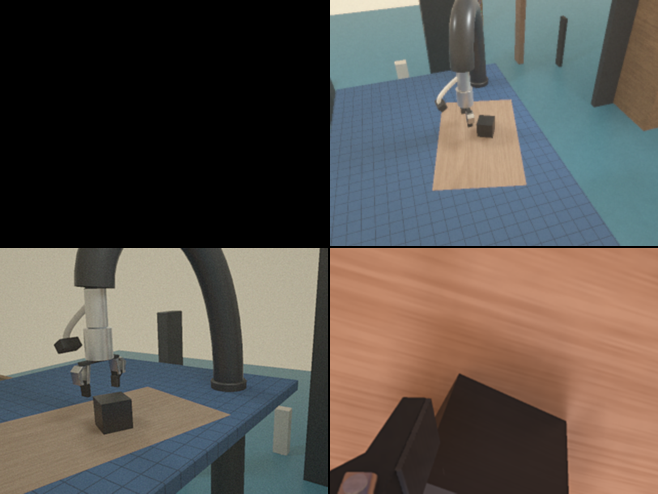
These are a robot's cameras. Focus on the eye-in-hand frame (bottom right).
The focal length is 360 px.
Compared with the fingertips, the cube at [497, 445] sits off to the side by 24 mm left.
